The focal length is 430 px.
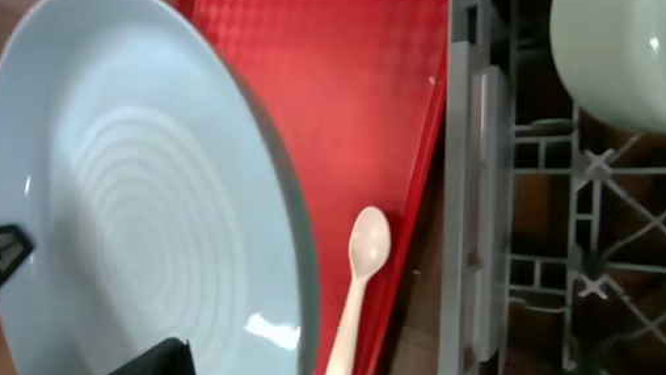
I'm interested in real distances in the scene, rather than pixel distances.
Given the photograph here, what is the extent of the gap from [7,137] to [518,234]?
278 millimetres

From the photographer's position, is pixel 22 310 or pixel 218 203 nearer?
pixel 218 203

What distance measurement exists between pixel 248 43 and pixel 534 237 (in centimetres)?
29.4

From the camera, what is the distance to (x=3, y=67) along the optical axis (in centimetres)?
17.2

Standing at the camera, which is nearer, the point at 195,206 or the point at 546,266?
the point at 195,206

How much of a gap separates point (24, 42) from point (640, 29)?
0.222m

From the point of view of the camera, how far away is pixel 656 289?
8.73 inches

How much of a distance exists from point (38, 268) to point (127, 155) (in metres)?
0.084

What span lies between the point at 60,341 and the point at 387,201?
21.5 centimetres

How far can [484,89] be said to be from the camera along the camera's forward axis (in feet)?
0.724

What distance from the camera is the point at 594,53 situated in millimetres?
166

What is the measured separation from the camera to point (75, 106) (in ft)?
0.585

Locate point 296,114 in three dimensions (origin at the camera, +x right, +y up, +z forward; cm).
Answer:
(-3.0, 6.1, 36.5)

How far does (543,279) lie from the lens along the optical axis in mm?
250

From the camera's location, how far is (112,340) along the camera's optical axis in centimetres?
18.5

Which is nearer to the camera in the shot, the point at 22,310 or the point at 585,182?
the point at 22,310

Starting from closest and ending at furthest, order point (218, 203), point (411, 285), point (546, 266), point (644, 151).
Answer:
point (218, 203)
point (644, 151)
point (546, 266)
point (411, 285)

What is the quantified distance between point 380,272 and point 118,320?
0.184 m

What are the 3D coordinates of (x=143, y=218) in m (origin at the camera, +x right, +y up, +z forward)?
(-0.075, -0.012, 0.170)

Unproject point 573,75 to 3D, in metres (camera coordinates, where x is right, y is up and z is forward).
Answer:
(0.105, 0.049, 0.183)

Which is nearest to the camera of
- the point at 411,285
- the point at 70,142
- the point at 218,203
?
the point at 218,203

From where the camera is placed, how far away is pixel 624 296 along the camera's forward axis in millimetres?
229

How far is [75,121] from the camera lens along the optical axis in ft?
0.595
